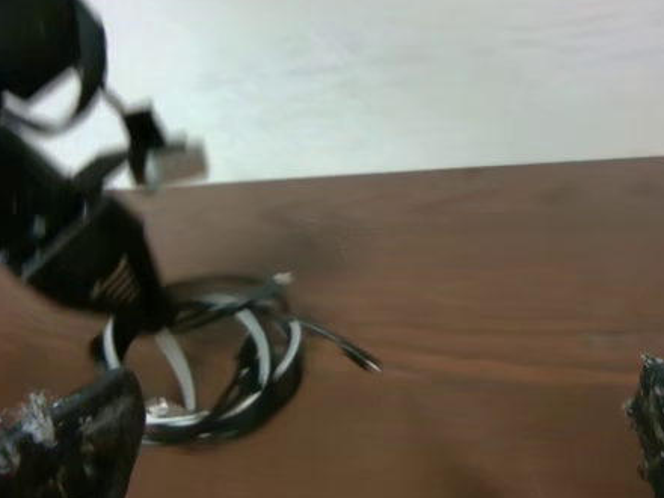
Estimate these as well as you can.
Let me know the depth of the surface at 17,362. 460 millimeters.
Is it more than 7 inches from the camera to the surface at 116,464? Nope.
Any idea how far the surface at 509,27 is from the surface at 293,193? Approximately 320 millimeters.
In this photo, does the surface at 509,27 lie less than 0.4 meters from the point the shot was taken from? Nope.
